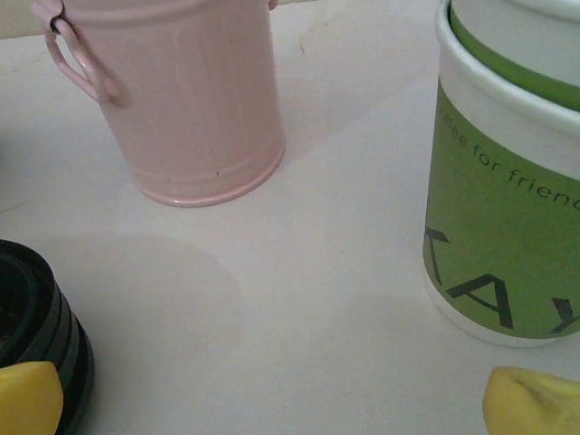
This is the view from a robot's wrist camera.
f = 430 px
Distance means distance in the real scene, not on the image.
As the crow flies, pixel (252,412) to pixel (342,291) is 6 centimetres.
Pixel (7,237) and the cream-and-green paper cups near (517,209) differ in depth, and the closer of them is the cream-and-green paper cups near (517,209).
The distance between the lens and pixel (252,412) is 15 centimetres.
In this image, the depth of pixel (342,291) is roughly 18 centimetres.
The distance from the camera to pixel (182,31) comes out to 16 centimetres.
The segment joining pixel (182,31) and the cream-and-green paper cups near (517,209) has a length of 13 centimetres.
